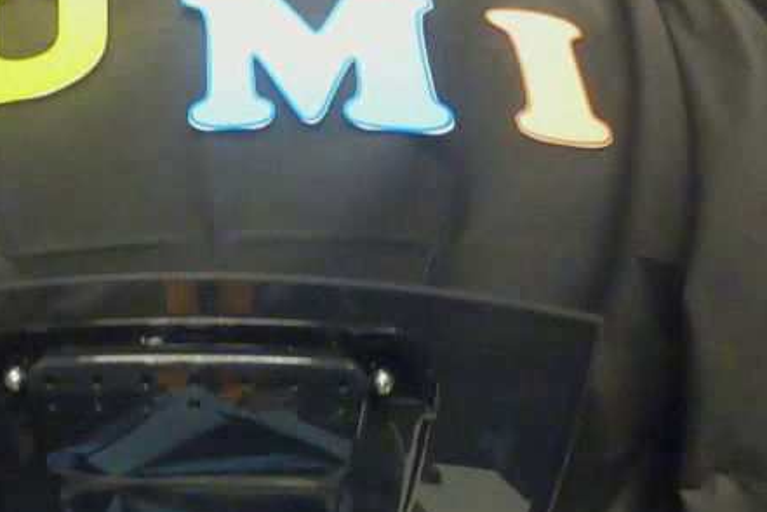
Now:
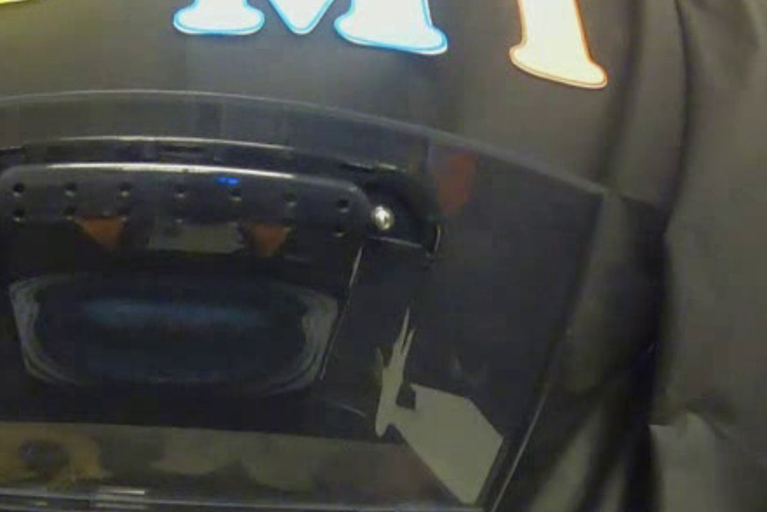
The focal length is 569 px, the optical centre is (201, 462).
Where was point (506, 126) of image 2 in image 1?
[520, 200]
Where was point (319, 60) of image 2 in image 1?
[331, 151]
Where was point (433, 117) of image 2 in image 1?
[446, 209]
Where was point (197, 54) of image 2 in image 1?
[214, 153]
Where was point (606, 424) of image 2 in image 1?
[639, 490]
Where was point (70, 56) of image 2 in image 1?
[94, 158]
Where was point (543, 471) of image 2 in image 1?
out of view
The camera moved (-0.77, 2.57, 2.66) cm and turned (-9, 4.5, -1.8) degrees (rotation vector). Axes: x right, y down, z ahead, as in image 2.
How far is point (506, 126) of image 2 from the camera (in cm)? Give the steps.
Match in image 1: (520, 200)
Lens distortion: too large to triangulate
Estimated depth ≈ 55.1 cm
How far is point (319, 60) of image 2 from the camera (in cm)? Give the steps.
Match in image 1: (331, 151)
Lens distortion: too large to triangulate
Estimated depth ≈ 52.0 cm
